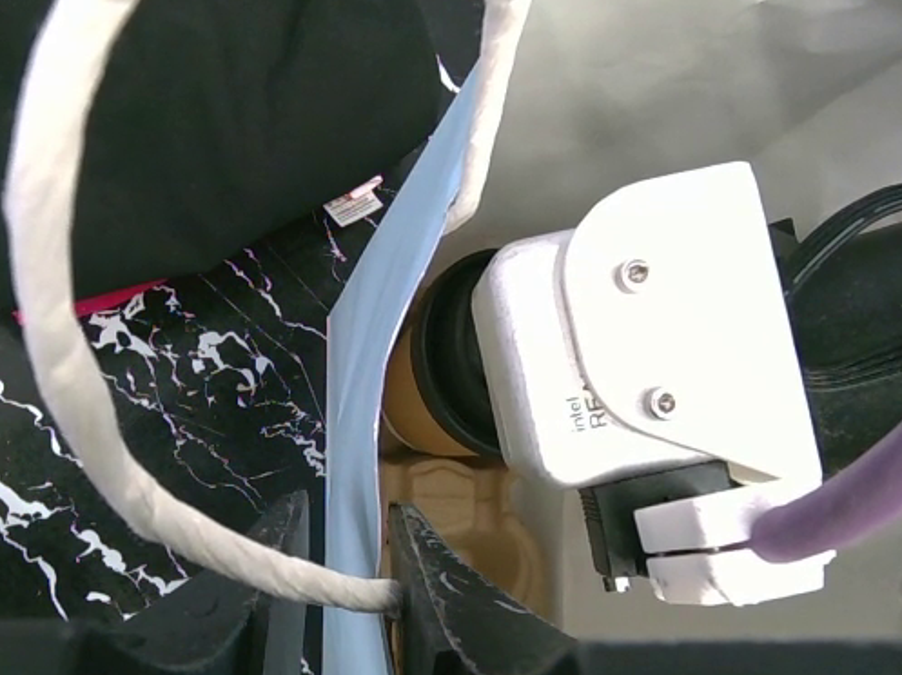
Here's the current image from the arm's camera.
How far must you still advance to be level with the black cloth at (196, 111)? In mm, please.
262 millimeters.
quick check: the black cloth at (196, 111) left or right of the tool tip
Left.
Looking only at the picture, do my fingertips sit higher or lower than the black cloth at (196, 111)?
Lower.
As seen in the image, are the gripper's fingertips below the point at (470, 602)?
No.
